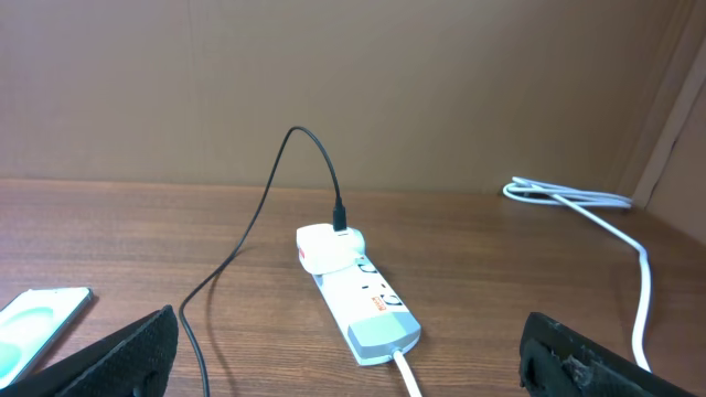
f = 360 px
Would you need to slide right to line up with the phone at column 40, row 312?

No

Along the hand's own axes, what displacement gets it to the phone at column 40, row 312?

0.294 m left, then 0.167 m down, then 0.186 m forward

